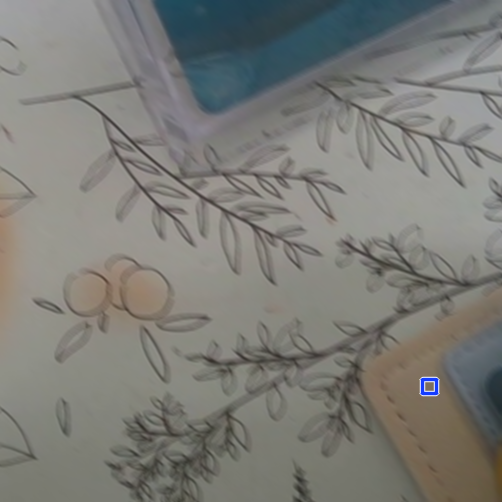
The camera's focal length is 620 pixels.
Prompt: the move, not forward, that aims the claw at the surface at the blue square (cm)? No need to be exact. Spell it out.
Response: four centimetres right, then zero centimetres up

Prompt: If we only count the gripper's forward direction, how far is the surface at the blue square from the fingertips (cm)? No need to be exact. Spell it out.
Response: one centimetre

